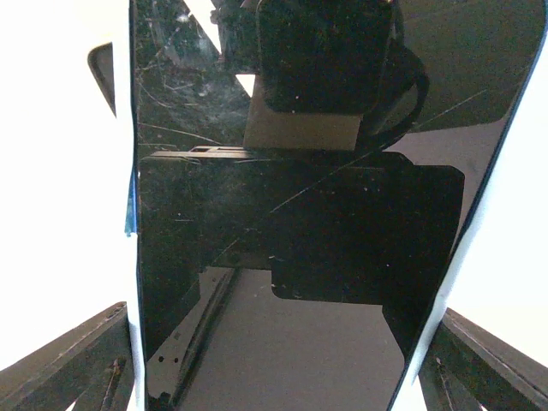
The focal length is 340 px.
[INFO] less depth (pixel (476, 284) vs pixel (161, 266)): pixel (161, 266)
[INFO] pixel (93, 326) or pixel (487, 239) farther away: pixel (487, 239)
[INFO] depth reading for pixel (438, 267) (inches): 2.9
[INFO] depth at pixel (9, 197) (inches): 10.1
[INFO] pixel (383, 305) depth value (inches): 3.2
